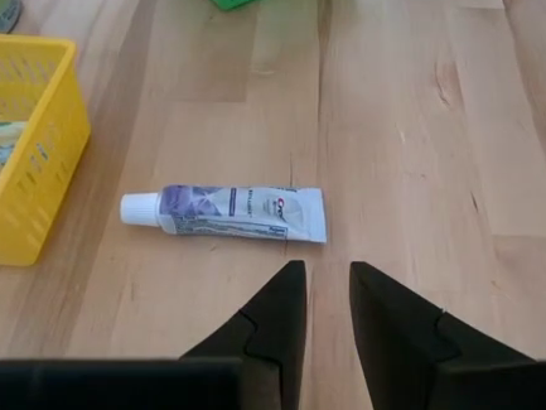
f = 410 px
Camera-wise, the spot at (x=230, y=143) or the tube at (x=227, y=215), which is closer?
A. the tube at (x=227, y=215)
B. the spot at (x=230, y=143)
A.

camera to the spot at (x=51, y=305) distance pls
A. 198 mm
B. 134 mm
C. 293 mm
A.

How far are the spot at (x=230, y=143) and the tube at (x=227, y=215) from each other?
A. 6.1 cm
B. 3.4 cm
A.

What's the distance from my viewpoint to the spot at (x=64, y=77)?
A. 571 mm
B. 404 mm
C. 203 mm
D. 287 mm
C.

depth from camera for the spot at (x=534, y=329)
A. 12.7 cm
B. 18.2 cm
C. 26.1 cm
B.

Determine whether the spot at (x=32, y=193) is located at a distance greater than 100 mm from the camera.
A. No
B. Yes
B.

